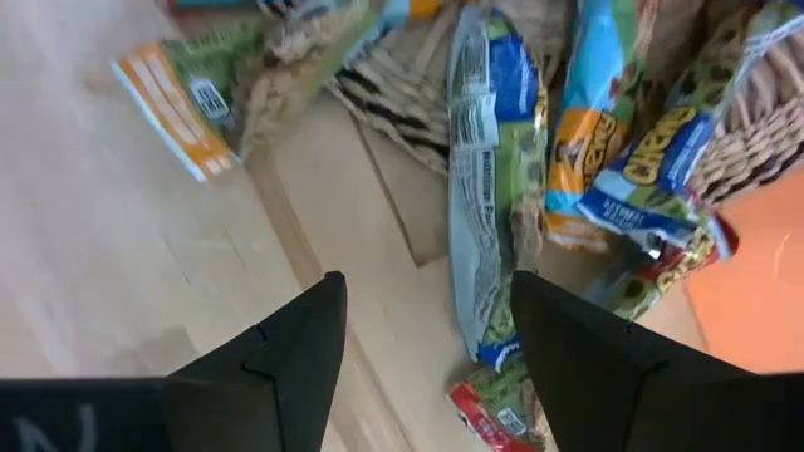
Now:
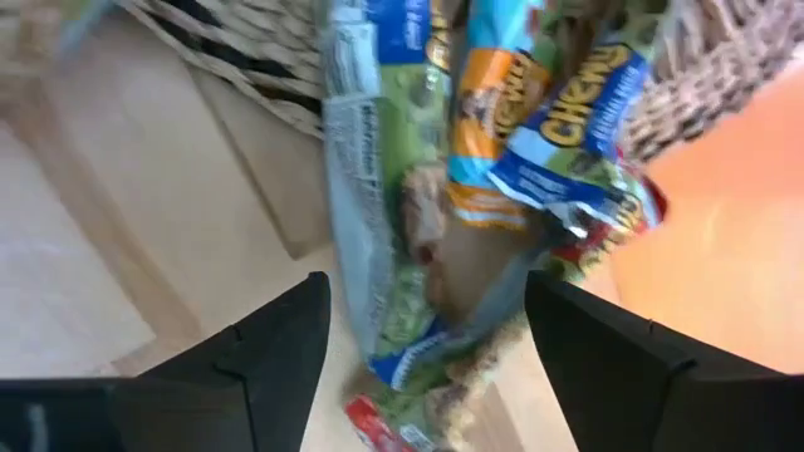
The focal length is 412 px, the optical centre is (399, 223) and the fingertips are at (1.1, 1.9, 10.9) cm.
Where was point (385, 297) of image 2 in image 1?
[492, 297]
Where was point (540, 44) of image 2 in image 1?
[621, 106]
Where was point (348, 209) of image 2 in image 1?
[462, 229]
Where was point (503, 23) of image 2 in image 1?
[592, 90]
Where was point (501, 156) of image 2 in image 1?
[588, 191]
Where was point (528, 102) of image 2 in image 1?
[610, 150]
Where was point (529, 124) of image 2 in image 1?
[612, 167]
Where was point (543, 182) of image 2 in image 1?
[623, 213]
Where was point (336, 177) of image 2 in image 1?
[455, 205]
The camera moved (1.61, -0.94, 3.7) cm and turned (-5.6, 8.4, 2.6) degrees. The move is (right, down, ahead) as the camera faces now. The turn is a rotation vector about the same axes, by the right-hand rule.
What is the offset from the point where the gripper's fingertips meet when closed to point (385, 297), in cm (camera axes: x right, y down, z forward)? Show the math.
Same point in image 1: (492, 297)
Lens distortion: small
With the camera's turn undone = (492, 297) rotated by (5.6, -8.4, -2.6) degrees = (432, 252)
Shift in x = 432 − 385 = 47 px
Pixels from centre = 432 − 399 = 33 px
Depth = (focal length × move right − pixels from centre × move ahead) ÷ shift = (412 × 1.61 − 33 × 3.7) ÷ 47 = (663.32 − 122.1) ÷ 47 = 541.22 ÷ 47 = 11.5 cm
Right of the camera = (x − centre x) × depth ÷ focal length = (385 − 399) × 11.5 ÷ 412 = -0.4 cm
Down from the camera = (y − centre y) × depth ÷ focal length = (297 − 223) × 11.5 ÷ 412 = 2.1 cm
Offset = (right, down, depth) − fingertips = (-0.4, 2.1, 11.5) − (1.1, 1.9, 10.9) = (-1.5, 0.2, 0.6) cm
Between the fingers? yes
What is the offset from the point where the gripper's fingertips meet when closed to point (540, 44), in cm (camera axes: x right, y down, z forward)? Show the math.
Same point in image 1: (621, 106)
Lens distortion: small
With the camera's turn undone = (621, 106) rotated by (5.6, -8.4, -2.6) degrees = (548, 62)
Shift in y = 62 − 44 = 18 px
Pixels from centre = 62 − 223 = -161 px
Depth = (focal length × move down − pixels from centre × move ahead) ÷ shift = (412 × (-0.94) − (-161) × 3.7) ÷ 18 = (-387.28 − (-595.7)) ÷ 18 = 208.42 ÷ 18 = 11.6 cm
Right of the camera = (x − centre x) × depth ÷ focal length = (540 − 399) × 11.6 ÷ 412 = 4.0 cm
Down from the camera = (y − centre y) × depth ÷ focal length = (44 − 223) × 11.6 ÷ 412 = -5.0 cm
Offset = (right, down, depth) − fingertips = (4.0, -5.0, 11.6) − (1.1, 1.9, 10.9) = (2.9, -6.9, 0.7) cm
Between the fingers? no
